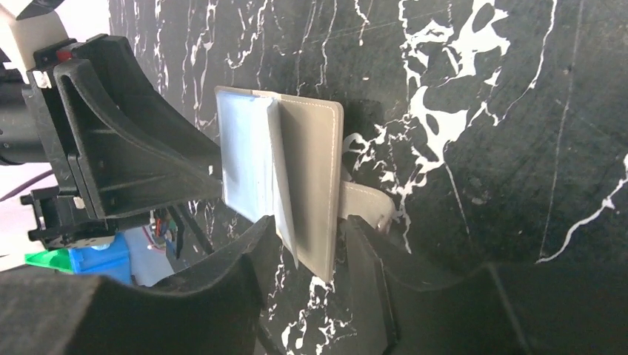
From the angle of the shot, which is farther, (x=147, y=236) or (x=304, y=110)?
(x=147, y=236)

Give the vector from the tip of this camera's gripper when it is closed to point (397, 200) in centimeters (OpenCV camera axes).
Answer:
(4.3, -0.9, 1.1)

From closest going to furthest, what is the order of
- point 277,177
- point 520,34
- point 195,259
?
point 520,34
point 277,177
point 195,259

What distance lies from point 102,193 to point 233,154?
9.0 cm

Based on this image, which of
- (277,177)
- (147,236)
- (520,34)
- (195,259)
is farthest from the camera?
(147,236)

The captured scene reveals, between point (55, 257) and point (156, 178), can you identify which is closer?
point (156, 178)

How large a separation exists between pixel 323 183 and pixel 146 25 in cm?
36.7

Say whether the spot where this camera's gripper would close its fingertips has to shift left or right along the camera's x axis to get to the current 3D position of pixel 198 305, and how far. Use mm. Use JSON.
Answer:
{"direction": "left", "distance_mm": 21}

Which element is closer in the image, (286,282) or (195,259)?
(286,282)

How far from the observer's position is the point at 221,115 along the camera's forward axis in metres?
0.25

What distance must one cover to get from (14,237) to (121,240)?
0.46 metres

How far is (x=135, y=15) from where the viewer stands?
1.389 feet

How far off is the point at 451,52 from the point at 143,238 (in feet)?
2.21

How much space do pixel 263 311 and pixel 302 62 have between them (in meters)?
0.22

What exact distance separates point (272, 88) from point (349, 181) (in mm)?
90

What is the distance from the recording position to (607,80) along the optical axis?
0.10 meters

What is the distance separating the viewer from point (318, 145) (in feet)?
0.58

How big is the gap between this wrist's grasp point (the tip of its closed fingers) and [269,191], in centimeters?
7.1

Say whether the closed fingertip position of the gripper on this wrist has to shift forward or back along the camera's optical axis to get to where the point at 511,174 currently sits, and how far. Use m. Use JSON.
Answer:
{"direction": "back", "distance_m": 0.030}

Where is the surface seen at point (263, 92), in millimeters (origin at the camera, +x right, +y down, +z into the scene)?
(-35, -60, 218)

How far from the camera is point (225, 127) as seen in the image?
0.25 metres

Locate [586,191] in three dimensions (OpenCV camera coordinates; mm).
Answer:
(88, 3, 103)

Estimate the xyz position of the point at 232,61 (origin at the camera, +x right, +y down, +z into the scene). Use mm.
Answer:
(-65, -95, 256)

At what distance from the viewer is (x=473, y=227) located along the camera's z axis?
0.439 feet

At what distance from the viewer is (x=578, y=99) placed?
10.1cm

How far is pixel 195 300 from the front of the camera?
2.41 inches

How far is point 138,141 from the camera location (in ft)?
0.65
